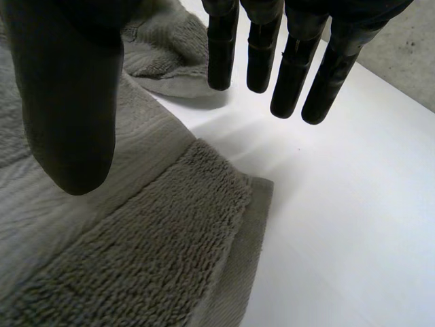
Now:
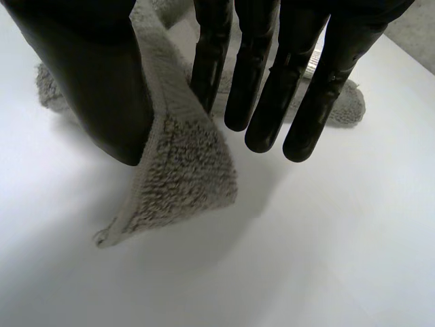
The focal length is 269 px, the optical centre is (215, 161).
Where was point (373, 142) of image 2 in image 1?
[403, 193]
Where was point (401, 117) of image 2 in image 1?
[420, 161]
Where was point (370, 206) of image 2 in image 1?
[422, 269]
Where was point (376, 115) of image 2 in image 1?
[397, 162]
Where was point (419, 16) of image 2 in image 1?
[411, 61]
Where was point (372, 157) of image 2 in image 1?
[407, 209]
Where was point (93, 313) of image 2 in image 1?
out of view
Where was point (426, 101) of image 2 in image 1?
out of view
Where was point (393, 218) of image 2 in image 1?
out of view
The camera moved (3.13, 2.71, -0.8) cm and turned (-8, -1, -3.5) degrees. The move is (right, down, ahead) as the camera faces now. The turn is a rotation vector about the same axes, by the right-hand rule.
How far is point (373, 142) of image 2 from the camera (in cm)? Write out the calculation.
Match in image 1: (403, 193)
Lens distortion: small
With the camera's turn undone = (403, 193) rotated by (8, 1, 3.5) degrees = (407, 167)
Shift in x = 407 - 373 = 34 px
Pixels from centre = 407 - 215 = 192 px
Depth = (focal length × move right - pixels from centre × move ahead) / shift = (269 × 3.13 - 192 × (-0.8)) / 34 = (841.97 - (-153.6)) / 34 = 995.57 / 34 = 29.3 cm
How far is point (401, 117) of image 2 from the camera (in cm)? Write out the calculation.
Match in image 1: (420, 161)
Lens distortion: small
With the camera's turn undone = (420, 161) rotated by (8, 1, 3.5) degrees = (430, 136)
Shift in x = 430 - 401 = 29 px
Pixels from centre = 430 - 215 = 215 px
Depth = (focal length × move right - pixels from centre × move ahead) / shift = (269 × 3.13 - 215 × (-0.8)) / 29 = (841.97 - (-172)) / 29 = 1013.97 / 29 = 35.0 cm
